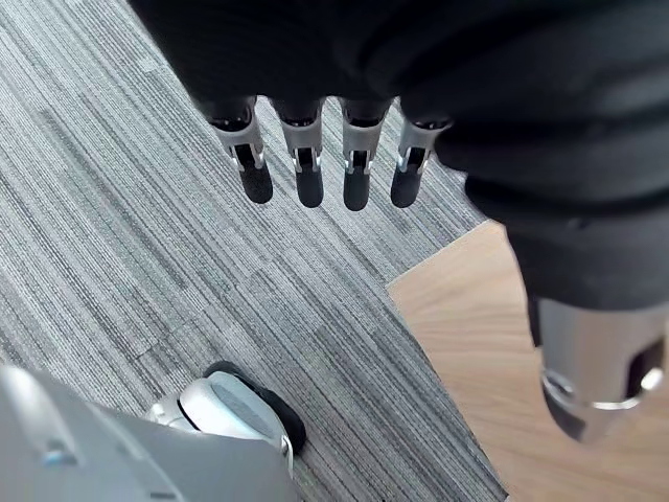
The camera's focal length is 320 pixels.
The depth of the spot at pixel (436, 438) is fifty-five centimetres.
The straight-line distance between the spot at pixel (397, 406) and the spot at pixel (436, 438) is nine centimetres.
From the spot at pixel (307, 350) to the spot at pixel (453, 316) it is twenty-five centimetres.
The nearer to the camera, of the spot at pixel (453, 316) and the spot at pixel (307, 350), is the spot at pixel (453, 316).
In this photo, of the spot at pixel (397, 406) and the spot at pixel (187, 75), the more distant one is the spot at pixel (397, 406).
